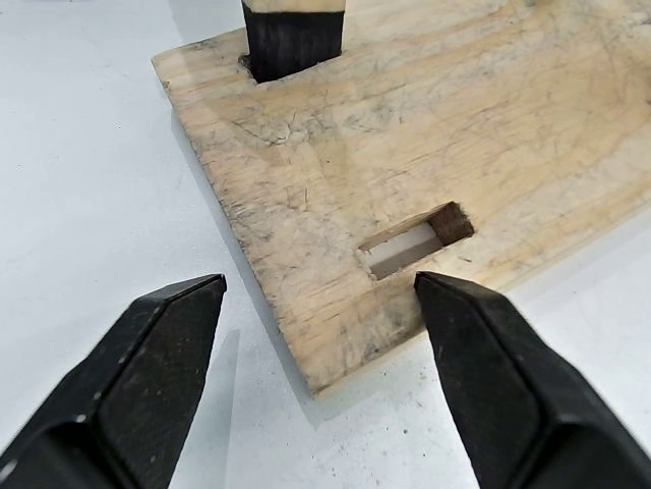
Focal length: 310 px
I want to know how far the surface at (x=489, y=133) is from the camera. Use centimetres. Answer: 12.6
Distance of the surface at (x=112, y=267) from the lens, in centimetres? Answer: 12.3
Can you tell if the surface at (x=555, y=310) is more than 6.5 cm away from the camera? Return a boolean. Answer: True
Tell me if the surface at (x=517, y=193) is nearer to the camera than 5 cm. Return a boolean. Answer: False
Tell me how far into the scene the surface at (x=640, y=99) sits, measured from the camera. Use centimetres. Answer: 13.6
